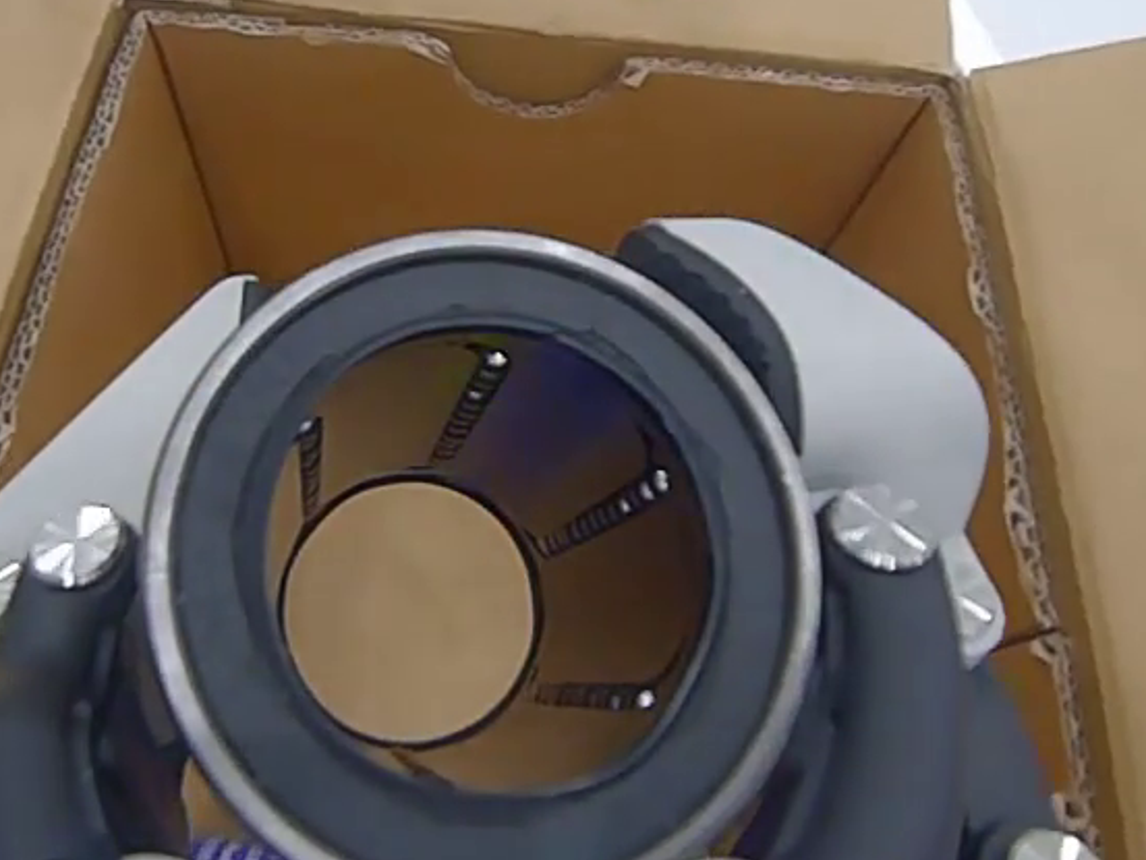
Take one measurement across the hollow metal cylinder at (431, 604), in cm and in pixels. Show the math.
Actual size ~ 5.2 cm
Endpoints: (187, 742), (774, 412)
Apparent size = sqrt((774 - 187)**2 + (742 - 412)**2) = 673 px
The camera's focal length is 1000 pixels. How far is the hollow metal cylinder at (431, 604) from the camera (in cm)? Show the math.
Distance from the camera = focal length * actual size / apparent size = 1000 * 5.2 / 673 = 7.7 cm
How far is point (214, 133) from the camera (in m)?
0.316
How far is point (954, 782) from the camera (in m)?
0.071
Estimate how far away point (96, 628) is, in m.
0.082
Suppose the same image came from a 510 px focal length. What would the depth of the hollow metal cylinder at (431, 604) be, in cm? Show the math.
Distance from the camera = focal length * actual size / apparent size = 510 * 5.2 / 673 = 3.9 cm
